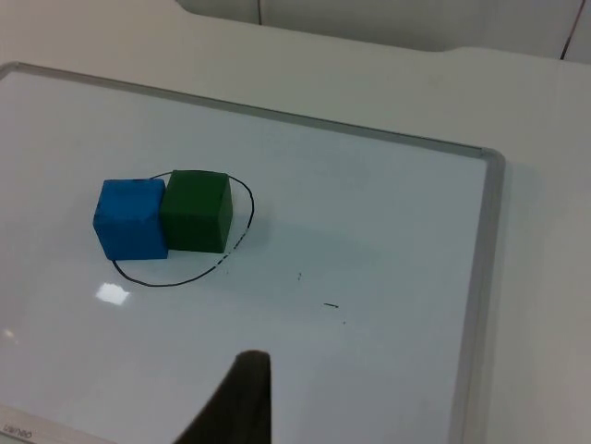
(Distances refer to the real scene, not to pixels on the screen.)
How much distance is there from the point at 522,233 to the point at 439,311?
0.397ft

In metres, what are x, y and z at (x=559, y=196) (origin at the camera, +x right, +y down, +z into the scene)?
(0.248, -0.039, 0.532)

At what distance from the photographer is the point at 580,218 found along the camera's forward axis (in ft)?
1.682

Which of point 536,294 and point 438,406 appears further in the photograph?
point 536,294

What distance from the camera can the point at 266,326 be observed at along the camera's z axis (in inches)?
17.14

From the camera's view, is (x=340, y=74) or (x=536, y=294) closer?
(x=536, y=294)

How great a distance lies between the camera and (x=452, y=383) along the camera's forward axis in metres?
0.403

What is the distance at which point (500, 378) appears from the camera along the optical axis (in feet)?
1.336

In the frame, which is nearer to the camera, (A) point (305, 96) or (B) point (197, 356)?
(B) point (197, 356)

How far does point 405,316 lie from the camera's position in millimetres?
440

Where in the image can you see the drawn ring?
(186,277)

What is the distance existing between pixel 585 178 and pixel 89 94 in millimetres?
531

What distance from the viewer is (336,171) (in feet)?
1.816

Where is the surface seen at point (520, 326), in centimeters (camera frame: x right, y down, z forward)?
(17.4, 6.8, 43.7)

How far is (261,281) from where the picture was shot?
465mm

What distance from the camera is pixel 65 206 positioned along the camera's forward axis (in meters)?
0.523

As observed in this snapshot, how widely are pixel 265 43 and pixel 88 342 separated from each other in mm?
455

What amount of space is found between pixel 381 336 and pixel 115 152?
0.329 meters
